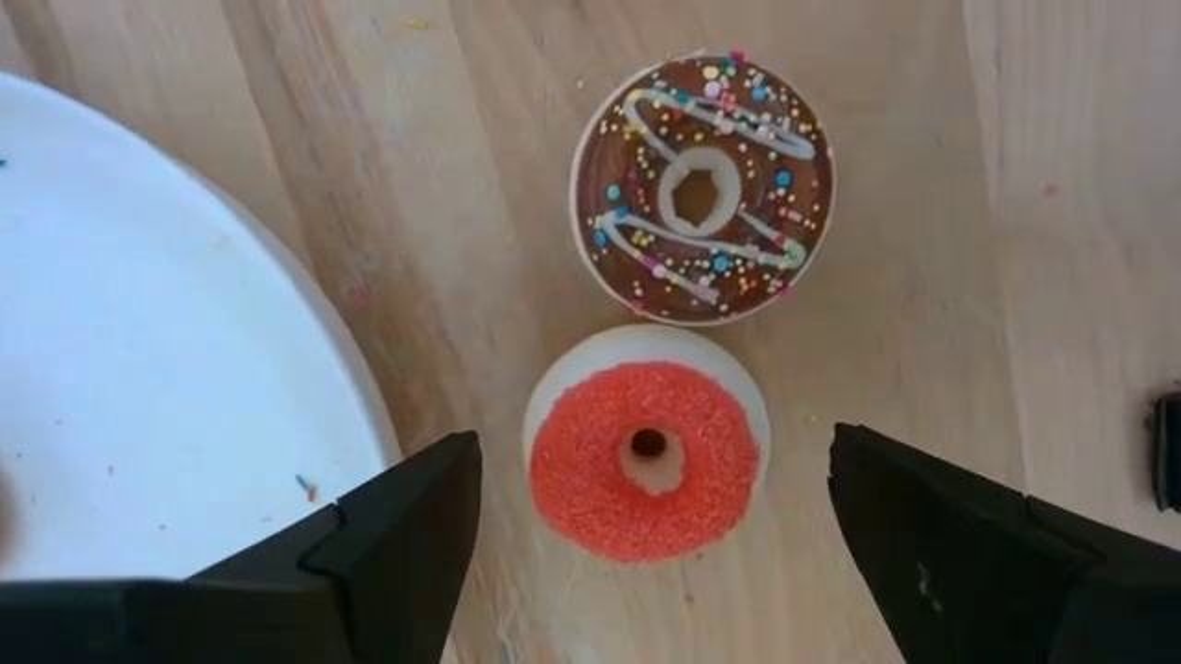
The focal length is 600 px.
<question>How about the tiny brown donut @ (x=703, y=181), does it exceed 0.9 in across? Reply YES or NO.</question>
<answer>YES</answer>
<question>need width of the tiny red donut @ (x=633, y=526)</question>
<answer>~1.7 in</answer>
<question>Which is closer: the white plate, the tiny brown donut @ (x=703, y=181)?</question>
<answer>The tiny brown donut</answer>
